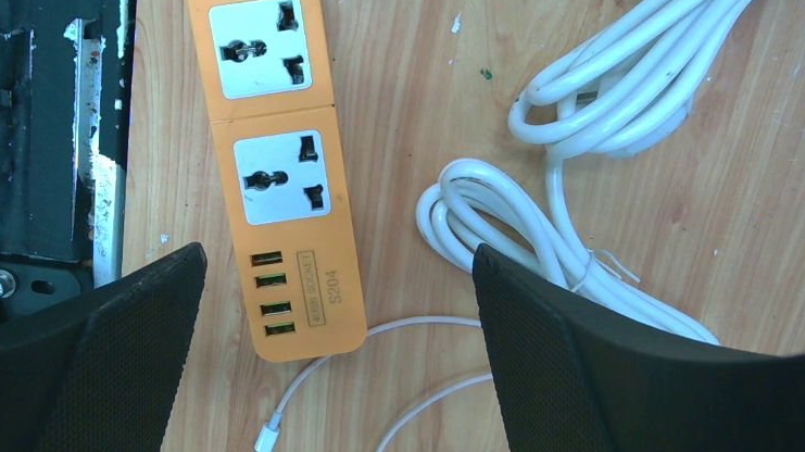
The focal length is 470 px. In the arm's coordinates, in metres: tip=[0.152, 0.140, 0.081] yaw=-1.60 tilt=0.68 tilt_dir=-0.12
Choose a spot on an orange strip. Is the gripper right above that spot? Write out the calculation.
Orange strip: at (275, 163)
Going straight down, the gripper lands at: (334, 223)
Error right in the picture ≈ -0.023 m
Error up in the picture ≈ 0.024 m
Picture right, in the arm's axes = (cos(yaw), sin(yaw)) = (cos(-1.60), sin(-1.60)) = (-0.029, -1.000)
Picture up, in the arm's axes = (-sin(yaw), cos(yaw)) = (1.000, -0.029)
Move = error right · picture right + error up · picture up = -0.023 · (-0.029, -1.000) + 0.024 · (1.000, -0.029) = (0.025, 0.022) m
New position = tip + move = (0.152, 0.140) + (0.025, 0.022) = (0.177, 0.162) m
Length of the move = √(0.025² + 0.022²) = 0.033 m
Lined up (within 0.02 m)? 0.033 ≥ 0.02, so no
